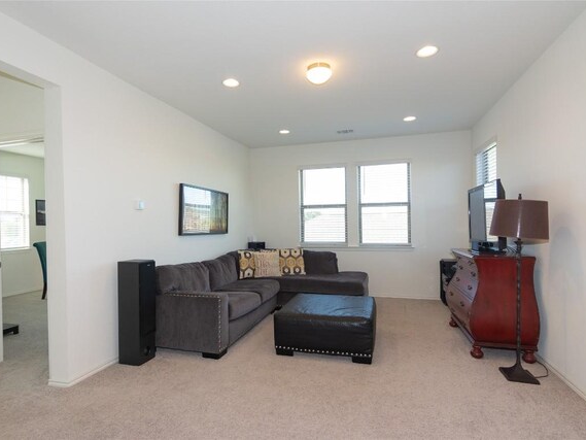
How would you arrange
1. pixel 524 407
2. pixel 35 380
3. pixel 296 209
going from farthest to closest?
pixel 296 209 → pixel 35 380 → pixel 524 407

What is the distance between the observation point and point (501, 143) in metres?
3.93

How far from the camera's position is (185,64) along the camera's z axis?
9.76ft

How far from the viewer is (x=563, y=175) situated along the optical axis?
2.61 m

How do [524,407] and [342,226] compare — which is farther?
[342,226]

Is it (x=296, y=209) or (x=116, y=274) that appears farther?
(x=296, y=209)

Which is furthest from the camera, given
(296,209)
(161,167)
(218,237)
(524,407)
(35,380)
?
(296,209)

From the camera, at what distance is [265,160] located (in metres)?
6.34

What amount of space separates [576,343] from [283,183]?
463 cm

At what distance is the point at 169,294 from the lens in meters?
3.27

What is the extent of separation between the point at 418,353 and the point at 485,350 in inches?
26.3

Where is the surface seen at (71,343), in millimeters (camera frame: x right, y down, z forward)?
(-1781, 993, 2680)

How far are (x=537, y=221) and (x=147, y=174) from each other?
11.8 feet

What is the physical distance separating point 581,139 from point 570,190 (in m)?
0.37

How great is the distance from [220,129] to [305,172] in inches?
70.5

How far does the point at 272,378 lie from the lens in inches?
107

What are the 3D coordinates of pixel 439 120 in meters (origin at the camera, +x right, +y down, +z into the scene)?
(2.04, -1.40, 4.75)

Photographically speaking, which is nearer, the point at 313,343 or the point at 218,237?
the point at 313,343

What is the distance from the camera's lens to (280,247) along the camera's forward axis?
20.5 feet

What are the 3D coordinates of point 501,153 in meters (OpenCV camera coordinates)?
(2.39, -0.77, 3.93)

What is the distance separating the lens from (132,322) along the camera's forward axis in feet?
9.97

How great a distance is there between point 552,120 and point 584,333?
1.64 metres

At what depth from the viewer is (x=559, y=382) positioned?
262cm
